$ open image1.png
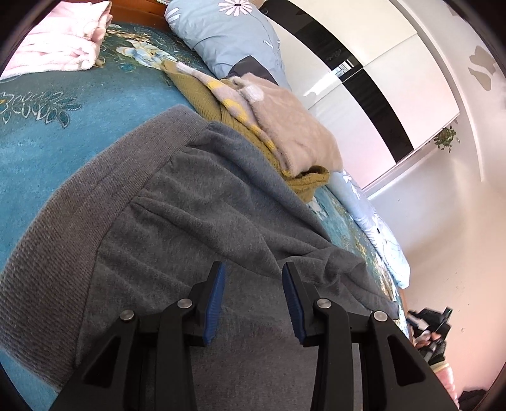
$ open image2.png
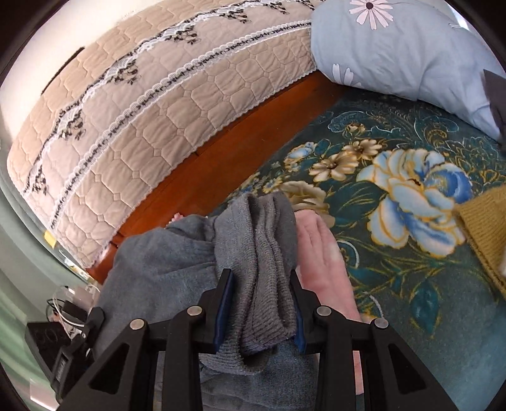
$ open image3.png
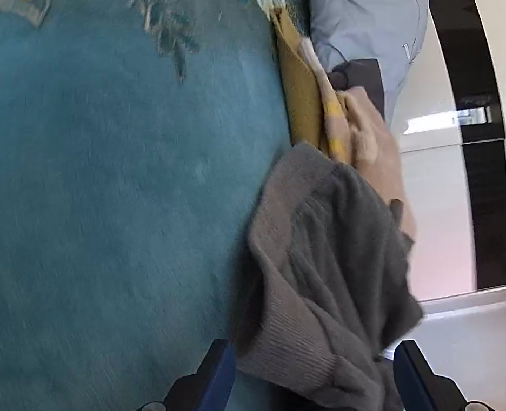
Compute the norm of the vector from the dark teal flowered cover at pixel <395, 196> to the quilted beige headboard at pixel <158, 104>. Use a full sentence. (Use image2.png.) A straight line from the dark teal flowered cover at pixel <395, 196> to the quilted beige headboard at pixel <158, 104> would be 44.3cm long.
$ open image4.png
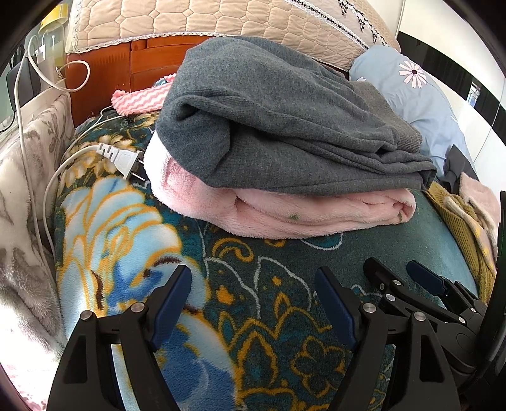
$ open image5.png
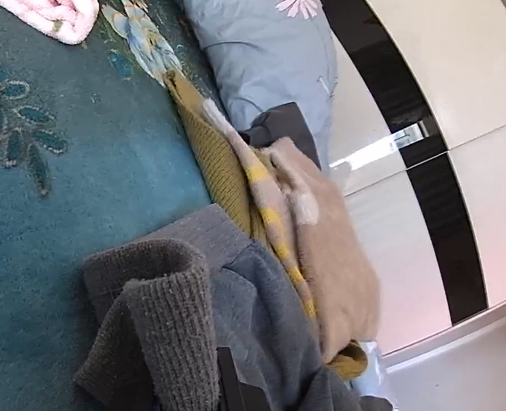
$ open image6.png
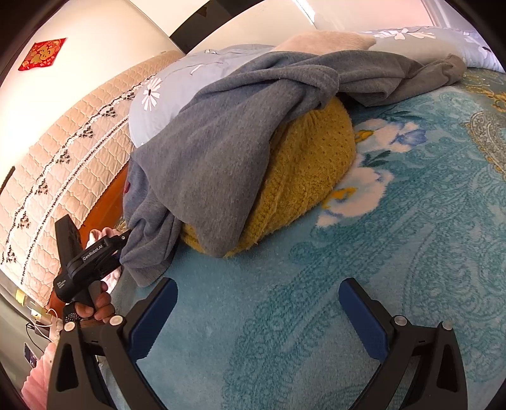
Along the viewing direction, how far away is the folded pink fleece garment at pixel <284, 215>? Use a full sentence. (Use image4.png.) The range from the camera to the folded pink fleece garment at pixel <284, 215> is 13.5cm.
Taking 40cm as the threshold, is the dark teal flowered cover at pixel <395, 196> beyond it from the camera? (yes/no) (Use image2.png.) no
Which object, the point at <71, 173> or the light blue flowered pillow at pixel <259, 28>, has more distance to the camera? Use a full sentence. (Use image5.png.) As for the point at <71, 173> and the light blue flowered pillow at pixel <259, 28>, the farther away is the light blue flowered pillow at pixel <259, 28>.
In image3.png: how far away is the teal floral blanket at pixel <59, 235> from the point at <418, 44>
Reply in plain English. Straight-line distance, the point at <418, 44> to the teal floral blanket at pixel <59, 235>: 97.2cm.
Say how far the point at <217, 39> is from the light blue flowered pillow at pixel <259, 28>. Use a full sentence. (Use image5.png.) The estimated distance from the light blue flowered pillow at pixel <259, 28> to the point at <217, 39> is 9.4cm.
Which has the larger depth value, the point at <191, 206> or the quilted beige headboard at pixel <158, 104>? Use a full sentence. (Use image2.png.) Between the point at <191, 206> and the quilted beige headboard at pixel <158, 104>, the one lying at greater depth is the point at <191, 206>.
